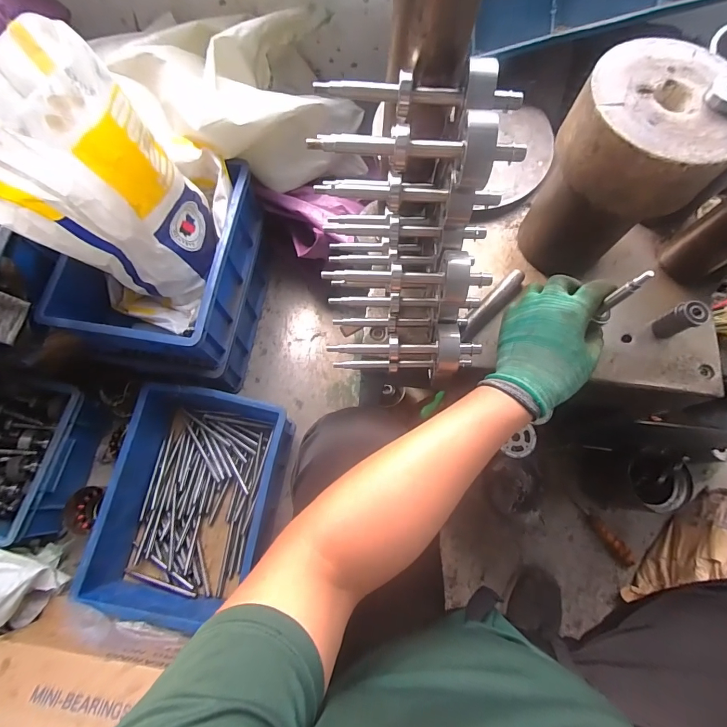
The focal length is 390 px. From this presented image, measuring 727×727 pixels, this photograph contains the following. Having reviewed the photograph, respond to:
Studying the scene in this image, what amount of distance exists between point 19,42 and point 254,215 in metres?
0.42

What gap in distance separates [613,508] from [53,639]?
3.523ft

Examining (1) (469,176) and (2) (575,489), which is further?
(2) (575,489)

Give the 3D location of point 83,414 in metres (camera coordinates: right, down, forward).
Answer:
(-0.578, 0.106, 0.812)

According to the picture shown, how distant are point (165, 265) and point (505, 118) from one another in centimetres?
61.9

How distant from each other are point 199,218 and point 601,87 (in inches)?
26.26

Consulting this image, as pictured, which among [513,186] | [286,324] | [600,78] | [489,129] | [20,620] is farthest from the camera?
[286,324]

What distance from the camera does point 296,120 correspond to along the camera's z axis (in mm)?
756

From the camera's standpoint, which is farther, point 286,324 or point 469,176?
point 286,324

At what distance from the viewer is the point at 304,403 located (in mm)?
927

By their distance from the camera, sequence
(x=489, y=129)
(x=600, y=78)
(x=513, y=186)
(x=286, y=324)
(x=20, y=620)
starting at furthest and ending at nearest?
1. (x=286, y=324)
2. (x=20, y=620)
3. (x=513, y=186)
4. (x=600, y=78)
5. (x=489, y=129)

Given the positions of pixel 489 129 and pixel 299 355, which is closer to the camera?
pixel 489 129

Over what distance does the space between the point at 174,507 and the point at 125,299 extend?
448mm

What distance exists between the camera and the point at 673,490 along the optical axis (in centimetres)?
74.2

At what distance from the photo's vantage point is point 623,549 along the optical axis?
81.6 centimetres

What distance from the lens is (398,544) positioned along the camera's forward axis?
13.72 inches

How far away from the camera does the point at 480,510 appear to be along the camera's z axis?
848mm

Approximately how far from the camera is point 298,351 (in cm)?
96.6

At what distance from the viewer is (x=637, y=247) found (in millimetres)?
552

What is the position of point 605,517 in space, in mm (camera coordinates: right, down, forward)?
(529, 336, 860)

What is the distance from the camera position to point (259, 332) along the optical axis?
0.98m

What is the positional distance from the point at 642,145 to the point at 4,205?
0.72 m

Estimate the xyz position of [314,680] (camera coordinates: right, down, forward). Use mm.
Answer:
(-34, 218, 270)
